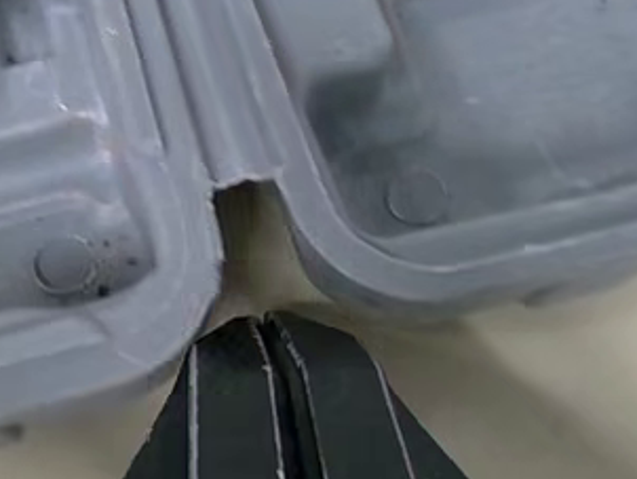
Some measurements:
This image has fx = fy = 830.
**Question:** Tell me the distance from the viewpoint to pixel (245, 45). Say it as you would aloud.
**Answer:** Ten centimetres

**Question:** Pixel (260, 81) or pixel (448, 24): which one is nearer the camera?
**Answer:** Pixel (260, 81)

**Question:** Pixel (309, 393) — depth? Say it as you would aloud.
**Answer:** Seven centimetres

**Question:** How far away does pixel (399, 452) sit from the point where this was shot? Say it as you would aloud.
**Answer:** Seven centimetres

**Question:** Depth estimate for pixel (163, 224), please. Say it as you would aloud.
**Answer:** Eight centimetres

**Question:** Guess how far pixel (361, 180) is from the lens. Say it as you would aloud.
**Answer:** Ten centimetres

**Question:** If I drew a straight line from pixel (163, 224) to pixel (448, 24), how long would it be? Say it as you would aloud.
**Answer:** Five centimetres

